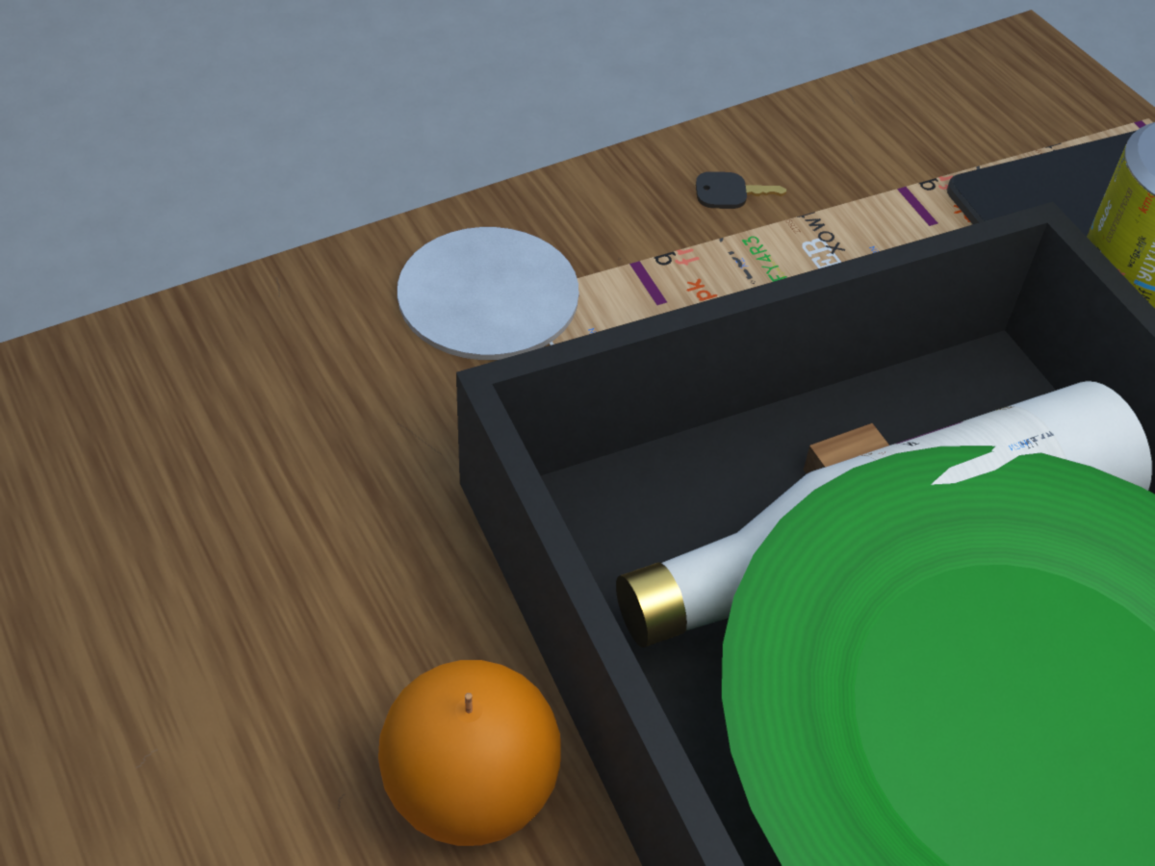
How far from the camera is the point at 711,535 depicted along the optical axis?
2.050 ft

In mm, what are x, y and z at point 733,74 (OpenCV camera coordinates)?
(236, -540, 2134)

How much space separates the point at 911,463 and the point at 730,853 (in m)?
0.19

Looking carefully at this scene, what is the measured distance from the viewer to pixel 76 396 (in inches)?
26.18

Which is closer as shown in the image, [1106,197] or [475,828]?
[475,828]

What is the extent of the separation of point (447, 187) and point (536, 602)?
4.729 ft

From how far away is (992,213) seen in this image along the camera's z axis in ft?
2.51

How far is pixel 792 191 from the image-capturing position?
78.2cm

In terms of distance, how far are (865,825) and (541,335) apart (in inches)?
11.96

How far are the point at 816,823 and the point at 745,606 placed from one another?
0.276ft

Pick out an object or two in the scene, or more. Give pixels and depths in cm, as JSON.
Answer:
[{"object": "coaster", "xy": [487, 292], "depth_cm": 71.4}]

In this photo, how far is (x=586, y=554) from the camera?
0.61 meters

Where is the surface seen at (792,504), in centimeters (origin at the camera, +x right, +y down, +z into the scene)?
(8.7, 2.9, 57.3)

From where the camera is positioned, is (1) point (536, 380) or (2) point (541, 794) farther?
(1) point (536, 380)

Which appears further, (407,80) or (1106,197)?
(407,80)

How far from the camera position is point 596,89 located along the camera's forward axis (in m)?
2.10

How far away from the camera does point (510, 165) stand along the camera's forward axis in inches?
77.77

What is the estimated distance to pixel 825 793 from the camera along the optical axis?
487 mm
